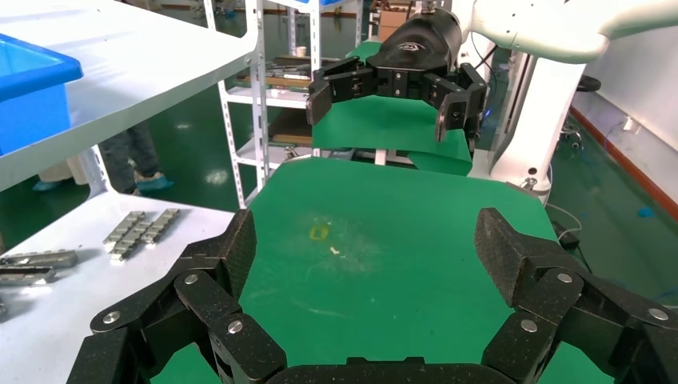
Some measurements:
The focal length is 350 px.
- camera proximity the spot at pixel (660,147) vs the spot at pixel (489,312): The spot at pixel (489,312)
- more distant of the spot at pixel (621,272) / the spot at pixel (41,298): The spot at pixel (621,272)
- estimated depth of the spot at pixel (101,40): 531 mm
